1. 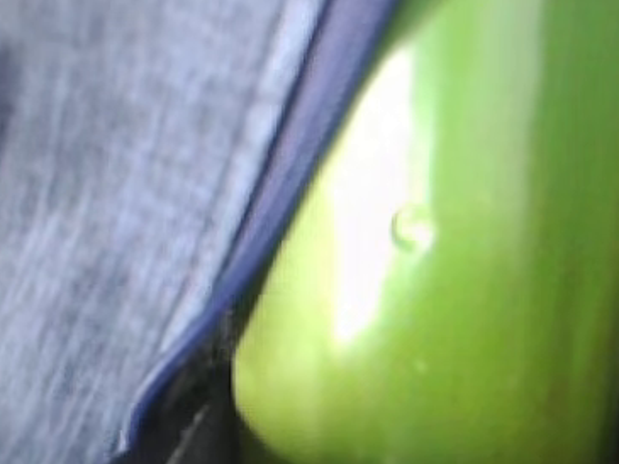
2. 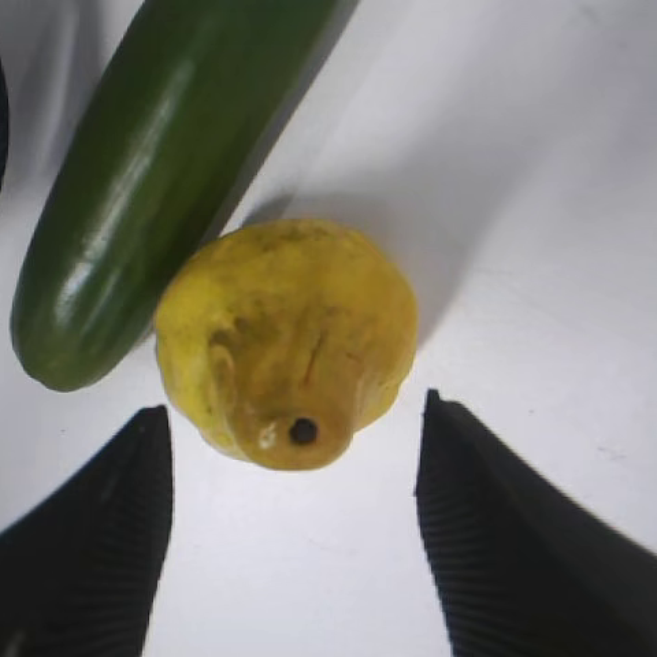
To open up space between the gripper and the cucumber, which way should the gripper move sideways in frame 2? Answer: right
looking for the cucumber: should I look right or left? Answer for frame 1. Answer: right
